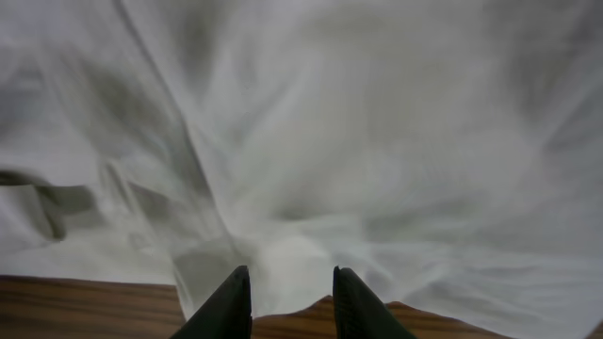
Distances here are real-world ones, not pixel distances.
Query: Could you work out the distance between the spot at pixel column 471, row 308 and the spot at pixel column 601, row 170?
Result: 2.8 in
Query: What depth does the camera see the spot at pixel column 601, row 170 at?
Result: 4.2 in
Query: Could you tell me how far apart the spot at pixel column 564, row 182 and the spot at pixel column 445, row 114 really are?
Result: 2.1 in
Query: What is the depth value of the spot at pixel column 518, row 137?
Result: 4.1 in
Query: Depth estimate for the spot at pixel column 471, row 308, please.
Result: 5.2 in
